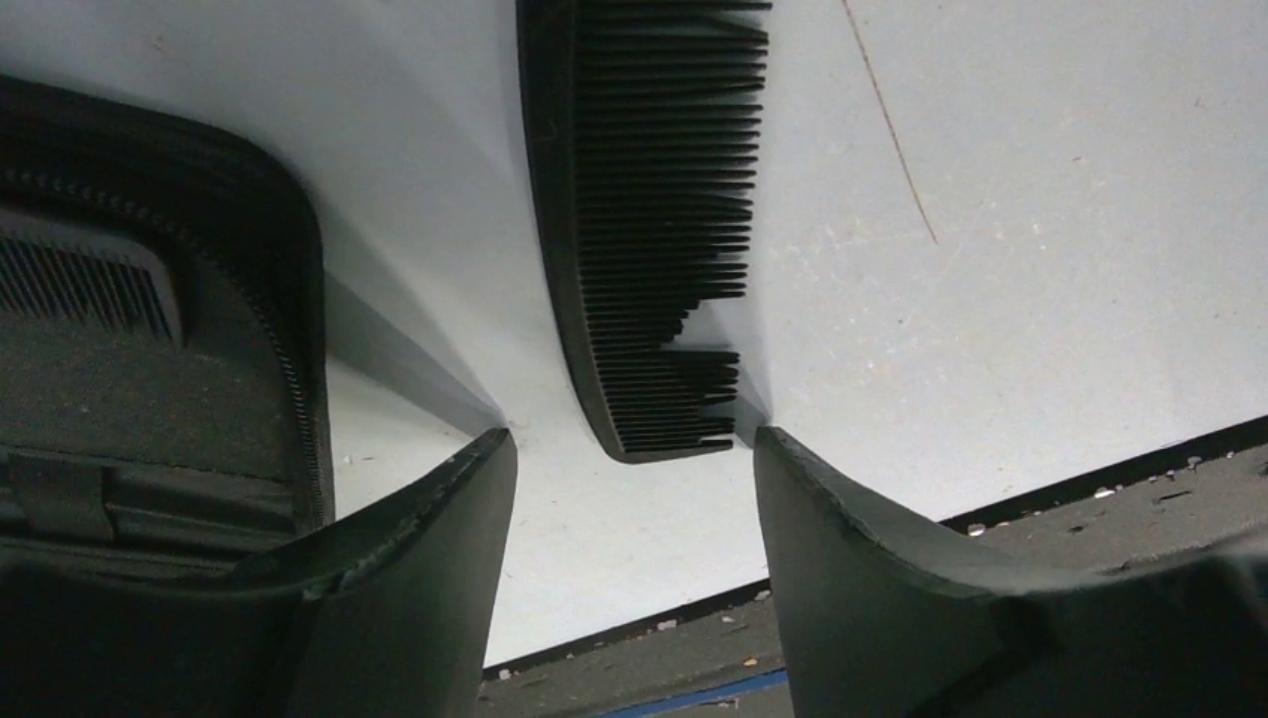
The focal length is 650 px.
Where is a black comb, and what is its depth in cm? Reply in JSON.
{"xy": [640, 68], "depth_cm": 9.3}
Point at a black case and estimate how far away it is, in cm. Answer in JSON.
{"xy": [165, 427], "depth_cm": 13.6}
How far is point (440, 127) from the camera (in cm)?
9.9
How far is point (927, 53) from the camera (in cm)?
9.1
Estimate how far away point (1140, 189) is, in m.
0.107
